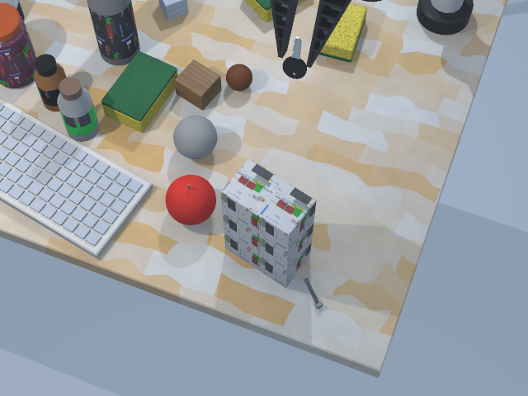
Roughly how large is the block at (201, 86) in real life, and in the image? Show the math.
Physical span ≈ 6.0 cm
Edges: (181, 73), (215, 96)
Span in pixels = sqrt((215 - 181)^2 + (96 - 73)^2) = 41 px
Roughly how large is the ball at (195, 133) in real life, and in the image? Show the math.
Physical span ≈ 6.0 cm
Edges: (195, 115), (195, 158)
Span in pixels = 158 - 115 = 43 px
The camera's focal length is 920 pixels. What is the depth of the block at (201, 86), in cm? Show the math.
Depth = focal length * physical span / span in pixels = 920 * 6.0 / 41 = 134.6 cm
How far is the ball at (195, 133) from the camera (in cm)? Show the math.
Depth = focal length * physical span / span in pixels = 920 * 6.0 / 43 = 128.4 cm
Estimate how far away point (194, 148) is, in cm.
127.2
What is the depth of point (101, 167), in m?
1.29
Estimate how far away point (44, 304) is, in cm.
191.2
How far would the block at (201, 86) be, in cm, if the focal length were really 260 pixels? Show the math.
Depth = focal length * physical span / span in pixels = 260 * 6.0 / 41 = 38.0 cm
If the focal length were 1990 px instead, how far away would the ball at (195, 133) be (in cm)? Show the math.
Depth = focal length * physical span / span in pixels = 1990 * 6.0 / 43 = 277.7 cm
